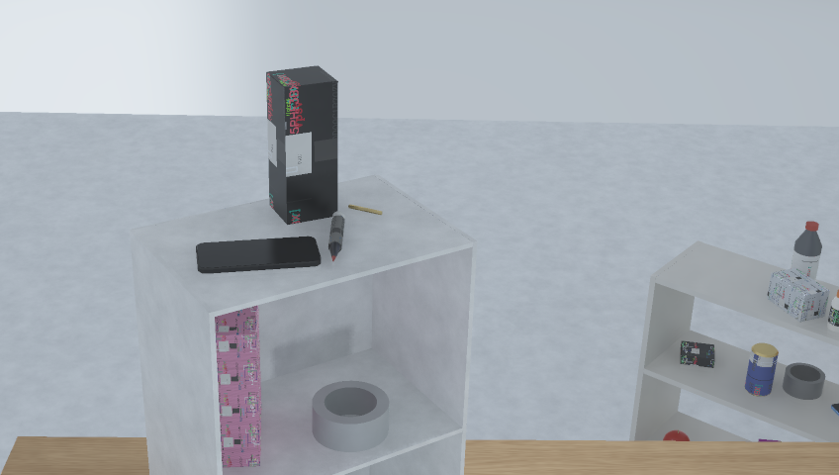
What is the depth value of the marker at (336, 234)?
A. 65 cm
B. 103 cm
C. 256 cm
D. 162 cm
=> D
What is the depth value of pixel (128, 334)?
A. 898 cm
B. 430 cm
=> B
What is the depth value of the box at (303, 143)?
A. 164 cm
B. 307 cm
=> A
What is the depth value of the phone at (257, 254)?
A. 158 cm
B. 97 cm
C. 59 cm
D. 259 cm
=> A
